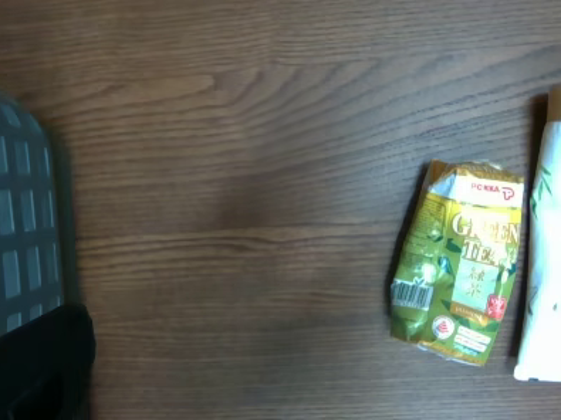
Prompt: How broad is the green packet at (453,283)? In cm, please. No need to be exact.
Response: 7

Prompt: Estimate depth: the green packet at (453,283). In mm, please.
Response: 310

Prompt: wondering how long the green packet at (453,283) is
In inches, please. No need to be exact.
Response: 5

